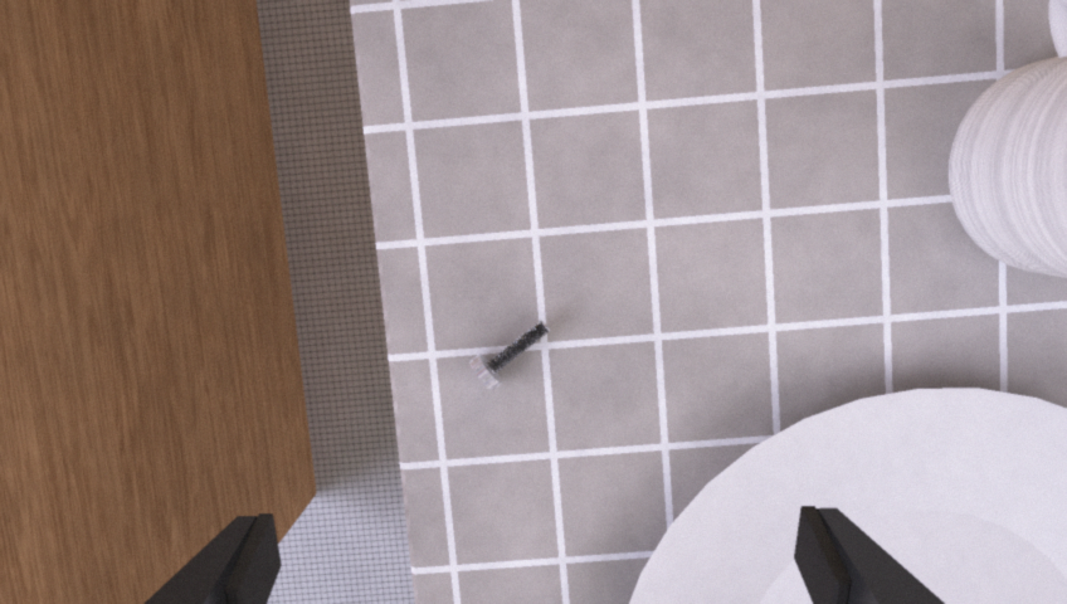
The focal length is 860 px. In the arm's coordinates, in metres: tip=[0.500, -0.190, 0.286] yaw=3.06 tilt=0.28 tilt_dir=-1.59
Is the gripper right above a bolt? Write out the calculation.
Bolt: pixel (506, 356)
Spot straight below the gripper: (544, 332)
Error right in the image ≈ -0.014 m
Error up in the image ≈ -0.008 m
Image right, in the arm's axes = (cos(yaw), sin(yaw)) = (cos(3.06), sin(3.06)) = (-0.997, 0.082)
Image up, in the arm's axes = (-sin(yaw), cos(yaw)) = (-0.082, -0.997)
Move = error right · image right + error up · image up = -0.014 · (-0.997, 0.082) + (-0.008) · (-0.082, -0.997) = (0.015, 0.007) m
Target = tip + move = (0.500, -0.190) + (0.015, 0.007) = (0.515, -0.183) m
Length of the move = √(0.015² + 0.007²) = 0.017 m
Lined up (within 0.02 m)? 0.017 < 0.02, so yes
